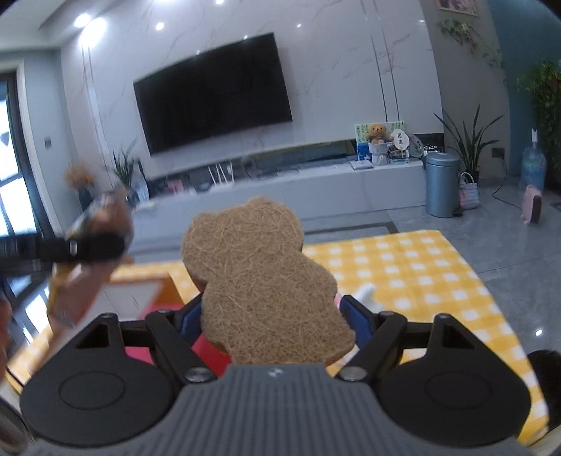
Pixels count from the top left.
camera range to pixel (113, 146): 6.8 feet
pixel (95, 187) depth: 7.5 feet
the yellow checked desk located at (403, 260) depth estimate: 1.8 feet
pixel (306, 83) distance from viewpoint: 5.6 feet
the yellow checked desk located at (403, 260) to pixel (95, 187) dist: 9.5 feet
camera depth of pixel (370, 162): 6.0 feet
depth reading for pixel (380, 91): 5.4 feet
